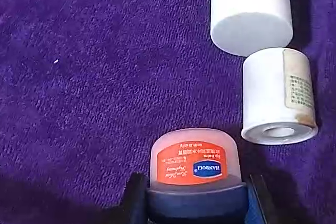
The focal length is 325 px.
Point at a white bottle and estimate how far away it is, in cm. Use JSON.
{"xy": [279, 97], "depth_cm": 11.3}
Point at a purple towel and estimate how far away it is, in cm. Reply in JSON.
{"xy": [63, 39], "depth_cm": 16.1}
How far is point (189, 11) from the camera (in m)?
0.16
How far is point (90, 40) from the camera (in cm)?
15.9
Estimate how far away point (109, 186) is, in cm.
13.1
